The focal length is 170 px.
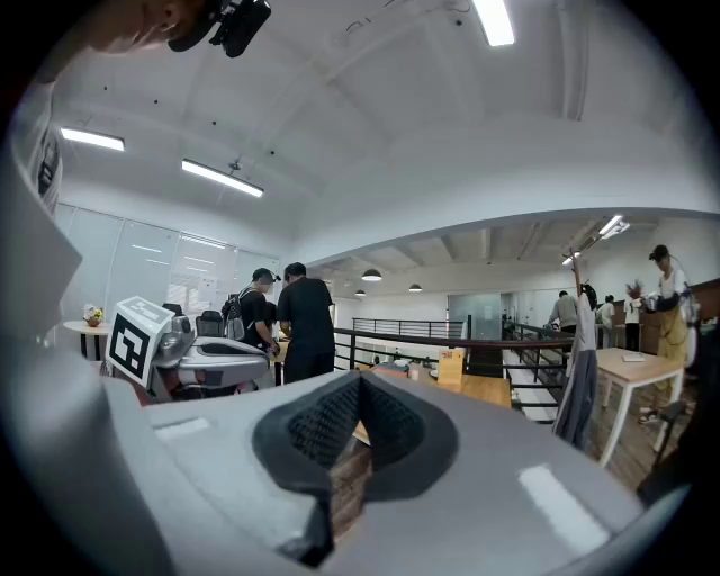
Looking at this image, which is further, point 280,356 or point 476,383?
point 280,356

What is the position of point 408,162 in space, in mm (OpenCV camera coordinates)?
(675, -1799, 2090)

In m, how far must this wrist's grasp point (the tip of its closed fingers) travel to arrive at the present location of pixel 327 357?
1.486

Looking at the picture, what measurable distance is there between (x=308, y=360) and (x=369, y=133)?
3133mm

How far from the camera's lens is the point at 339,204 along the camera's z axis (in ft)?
9.453

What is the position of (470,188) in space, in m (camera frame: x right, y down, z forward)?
(1.208, -1.093, 1.541)

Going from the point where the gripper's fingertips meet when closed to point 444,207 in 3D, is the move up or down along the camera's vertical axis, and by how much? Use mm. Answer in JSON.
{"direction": "up", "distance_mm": 951}

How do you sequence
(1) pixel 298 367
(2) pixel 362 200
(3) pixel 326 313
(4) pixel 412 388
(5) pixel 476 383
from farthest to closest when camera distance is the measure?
1. (2) pixel 362 200
2. (3) pixel 326 313
3. (1) pixel 298 367
4. (5) pixel 476 383
5. (4) pixel 412 388

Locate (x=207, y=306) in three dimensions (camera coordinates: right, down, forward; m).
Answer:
(-2.771, 0.365, 2.388)

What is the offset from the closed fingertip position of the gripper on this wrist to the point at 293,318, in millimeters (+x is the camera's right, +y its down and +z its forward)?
(-606, 237, 1311)

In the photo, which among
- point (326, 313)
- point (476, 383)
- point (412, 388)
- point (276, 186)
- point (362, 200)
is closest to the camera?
point (412, 388)

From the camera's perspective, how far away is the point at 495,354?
15.225ft

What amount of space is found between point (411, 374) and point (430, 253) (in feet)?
18.317

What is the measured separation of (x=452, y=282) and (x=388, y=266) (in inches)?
105.66

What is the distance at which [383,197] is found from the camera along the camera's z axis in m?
2.289

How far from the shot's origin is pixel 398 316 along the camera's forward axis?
737.8 cm

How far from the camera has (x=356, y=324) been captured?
8.321 metres

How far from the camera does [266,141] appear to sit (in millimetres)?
1953

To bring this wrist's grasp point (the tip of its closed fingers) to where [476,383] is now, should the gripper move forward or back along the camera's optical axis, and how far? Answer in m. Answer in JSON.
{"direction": "forward", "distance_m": 0.849}

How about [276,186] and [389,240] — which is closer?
[389,240]

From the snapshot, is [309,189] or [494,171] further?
[309,189]

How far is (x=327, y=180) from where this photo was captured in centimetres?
309.7

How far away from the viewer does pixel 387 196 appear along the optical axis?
2241mm

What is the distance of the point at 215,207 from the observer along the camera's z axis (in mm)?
2483

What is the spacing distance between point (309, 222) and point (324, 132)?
1787 millimetres

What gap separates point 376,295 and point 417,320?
2220 mm

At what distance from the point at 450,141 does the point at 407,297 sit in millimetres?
6137
